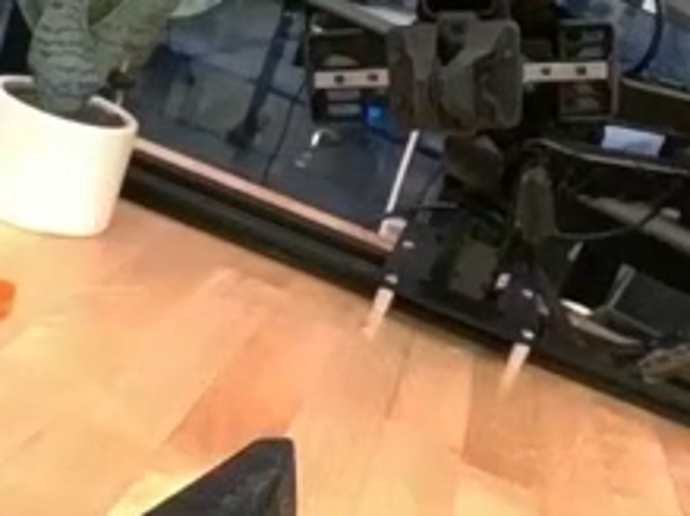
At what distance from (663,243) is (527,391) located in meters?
0.50

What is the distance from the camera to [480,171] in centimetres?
71.9

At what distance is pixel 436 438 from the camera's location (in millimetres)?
583

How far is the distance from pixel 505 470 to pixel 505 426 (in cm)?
6.2

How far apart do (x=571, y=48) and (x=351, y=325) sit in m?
0.24

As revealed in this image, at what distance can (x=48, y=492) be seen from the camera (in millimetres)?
411

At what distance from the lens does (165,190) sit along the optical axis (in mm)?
795

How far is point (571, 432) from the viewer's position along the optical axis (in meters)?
0.66

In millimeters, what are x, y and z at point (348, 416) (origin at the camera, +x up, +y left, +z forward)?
(-89, -3, 570)

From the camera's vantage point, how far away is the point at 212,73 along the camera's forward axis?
10.361 ft

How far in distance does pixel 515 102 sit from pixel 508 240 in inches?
7.01

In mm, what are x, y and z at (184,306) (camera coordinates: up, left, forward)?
(-31, 98, 634)

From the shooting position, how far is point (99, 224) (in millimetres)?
693

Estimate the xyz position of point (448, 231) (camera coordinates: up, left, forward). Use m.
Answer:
(0.019, -0.077, 0.742)

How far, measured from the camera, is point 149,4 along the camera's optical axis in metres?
0.63

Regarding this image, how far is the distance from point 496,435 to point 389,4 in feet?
3.08

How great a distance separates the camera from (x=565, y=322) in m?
0.76

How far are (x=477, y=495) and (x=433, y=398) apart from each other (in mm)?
111
